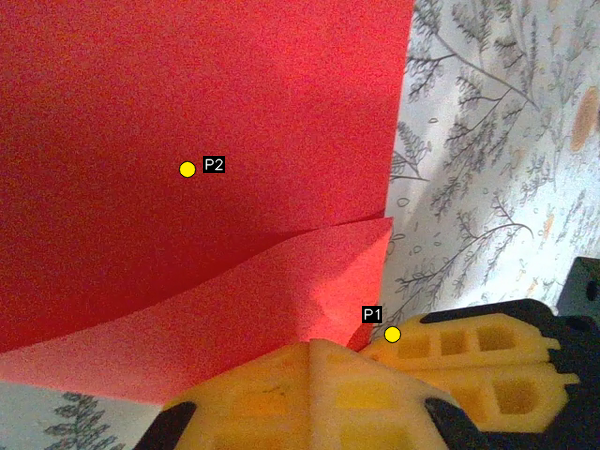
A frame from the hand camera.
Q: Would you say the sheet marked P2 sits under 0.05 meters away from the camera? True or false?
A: False.
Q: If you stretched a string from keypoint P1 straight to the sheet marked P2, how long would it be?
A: Around 0.089 meters.
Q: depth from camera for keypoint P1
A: Around 0.122 meters.
